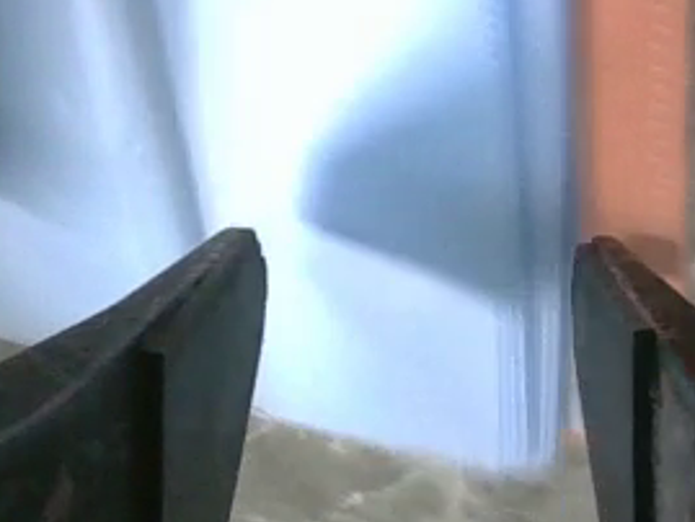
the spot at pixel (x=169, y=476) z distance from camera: 103 mm
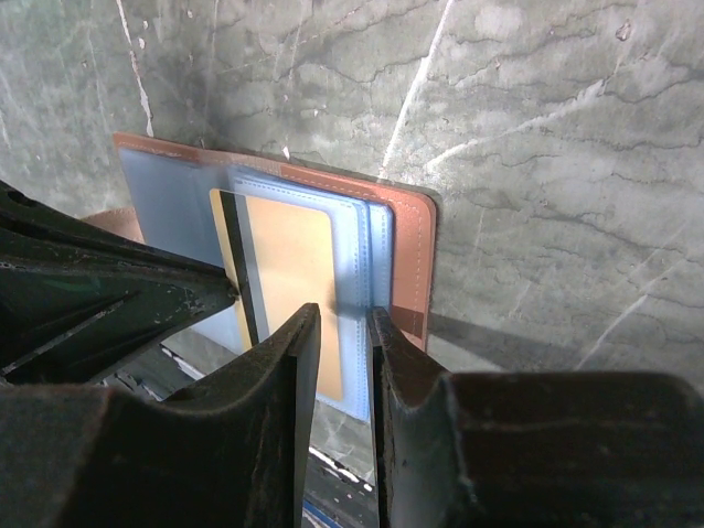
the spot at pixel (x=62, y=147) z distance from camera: 262 mm
